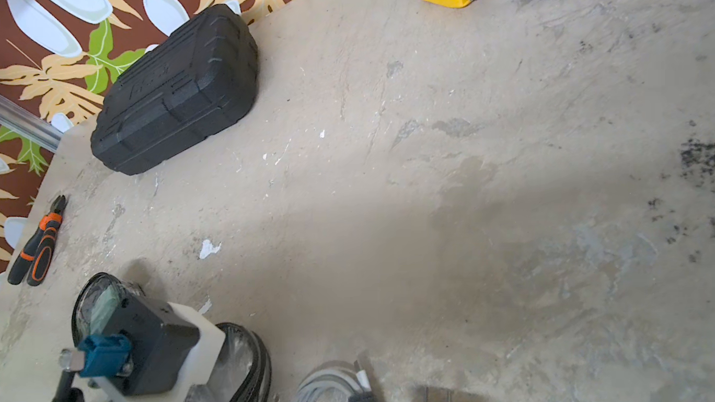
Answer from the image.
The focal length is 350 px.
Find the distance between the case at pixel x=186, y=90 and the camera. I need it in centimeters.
roughly 38.8 centimeters
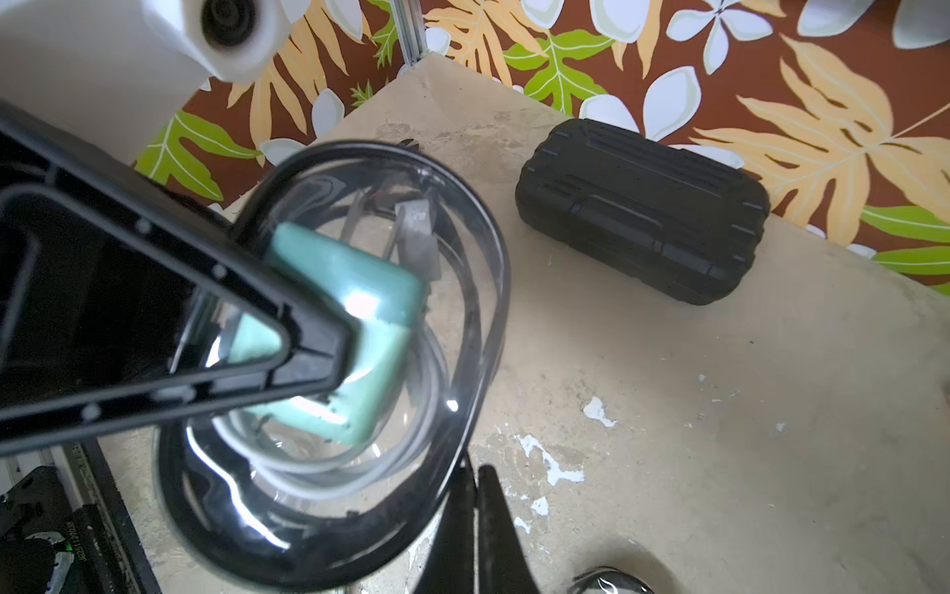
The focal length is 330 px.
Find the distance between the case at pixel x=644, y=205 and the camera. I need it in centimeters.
roughly 34.6 centimeters
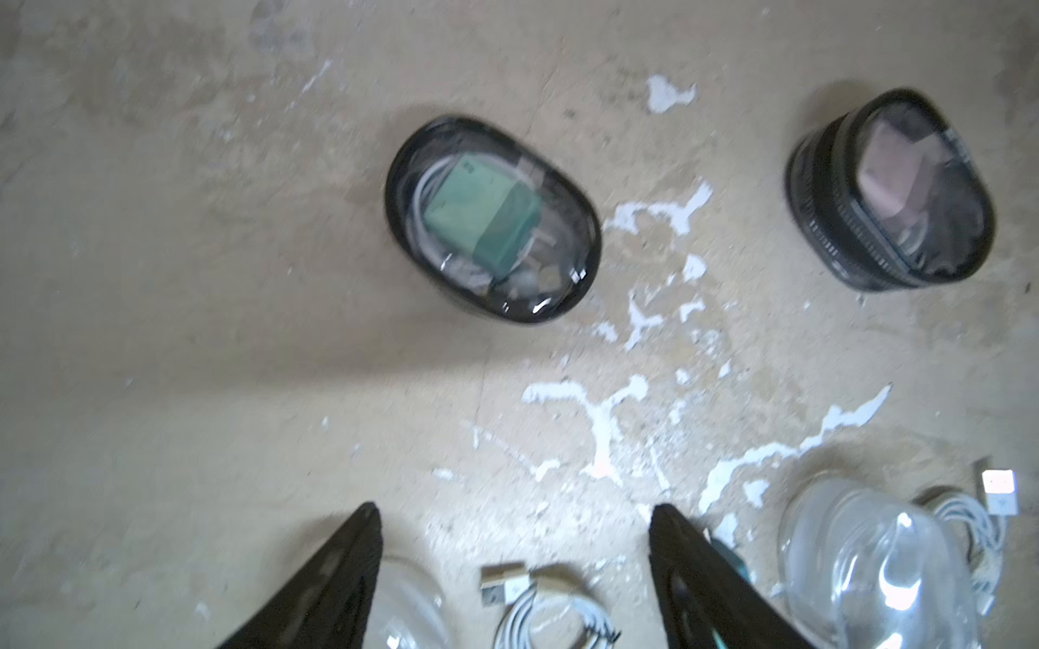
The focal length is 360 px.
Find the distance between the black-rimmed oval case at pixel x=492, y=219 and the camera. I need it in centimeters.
roughly 16.9 centimeters
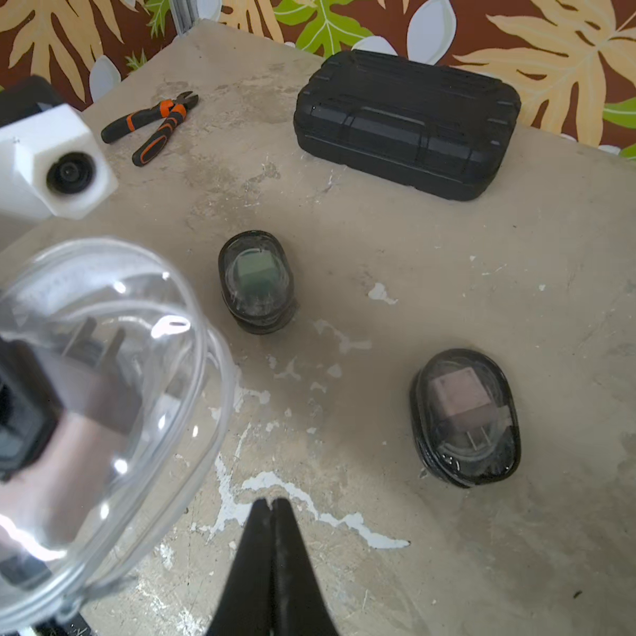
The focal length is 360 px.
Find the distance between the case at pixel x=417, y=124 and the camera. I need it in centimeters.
roughly 39.7 centimeters
